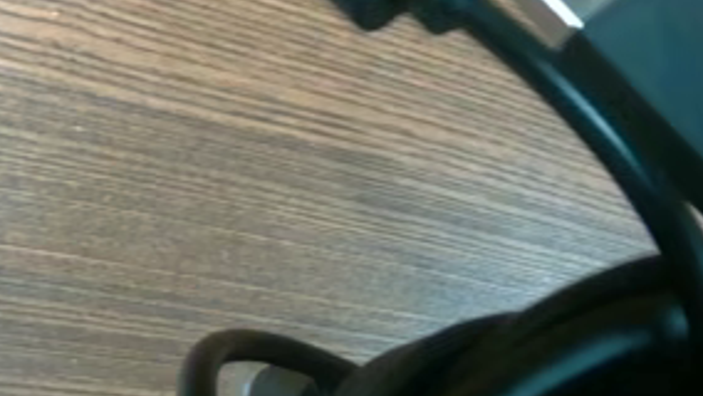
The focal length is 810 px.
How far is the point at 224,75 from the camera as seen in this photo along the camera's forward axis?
23.4cm

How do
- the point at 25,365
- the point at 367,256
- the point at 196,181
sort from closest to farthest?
the point at 25,365, the point at 196,181, the point at 367,256

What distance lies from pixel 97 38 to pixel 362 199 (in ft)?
0.299

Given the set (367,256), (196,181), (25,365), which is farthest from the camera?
(367,256)

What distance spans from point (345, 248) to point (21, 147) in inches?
3.87

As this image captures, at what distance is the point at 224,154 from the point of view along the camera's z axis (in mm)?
233

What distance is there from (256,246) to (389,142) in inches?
2.15

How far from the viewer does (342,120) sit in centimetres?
24.9

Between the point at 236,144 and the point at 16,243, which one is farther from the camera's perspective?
the point at 236,144

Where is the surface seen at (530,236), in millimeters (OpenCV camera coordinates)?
(61, 13, 276)

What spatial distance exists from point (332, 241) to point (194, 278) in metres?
0.044

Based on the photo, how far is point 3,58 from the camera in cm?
21.0

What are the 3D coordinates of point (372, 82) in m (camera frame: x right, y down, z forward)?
(0.006, -0.036, 0.253)

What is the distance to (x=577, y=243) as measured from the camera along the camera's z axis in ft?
0.930

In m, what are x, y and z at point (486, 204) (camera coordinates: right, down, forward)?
(0.044, 0.002, 0.269)

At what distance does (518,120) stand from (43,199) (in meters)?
0.155

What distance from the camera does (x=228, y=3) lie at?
23.6 centimetres

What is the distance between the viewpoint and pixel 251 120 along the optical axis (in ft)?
0.778

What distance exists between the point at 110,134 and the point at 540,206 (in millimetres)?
145

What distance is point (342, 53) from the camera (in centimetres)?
25.0

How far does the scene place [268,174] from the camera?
23.9 cm

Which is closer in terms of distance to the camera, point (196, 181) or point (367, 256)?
point (196, 181)

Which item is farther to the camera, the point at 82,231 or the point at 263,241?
the point at 263,241
